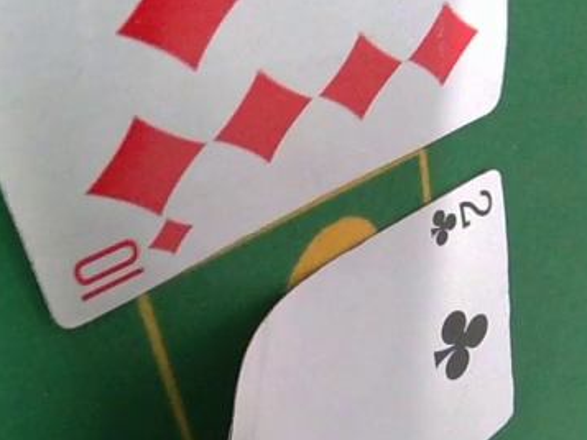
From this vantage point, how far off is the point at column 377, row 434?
115 mm

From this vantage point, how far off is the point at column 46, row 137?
68 mm

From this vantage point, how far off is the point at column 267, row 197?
90 mm

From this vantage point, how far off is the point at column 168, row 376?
86 mm

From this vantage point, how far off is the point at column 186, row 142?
79 mm

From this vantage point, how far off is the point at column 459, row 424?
132 mm

